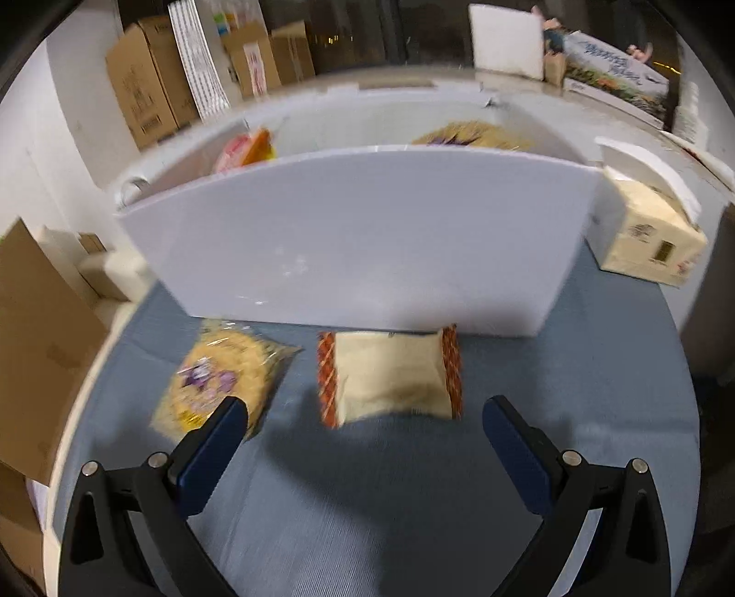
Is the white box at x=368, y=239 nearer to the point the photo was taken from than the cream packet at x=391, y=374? yes
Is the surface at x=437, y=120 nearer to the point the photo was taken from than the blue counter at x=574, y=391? no
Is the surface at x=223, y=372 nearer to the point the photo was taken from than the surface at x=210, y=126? yes
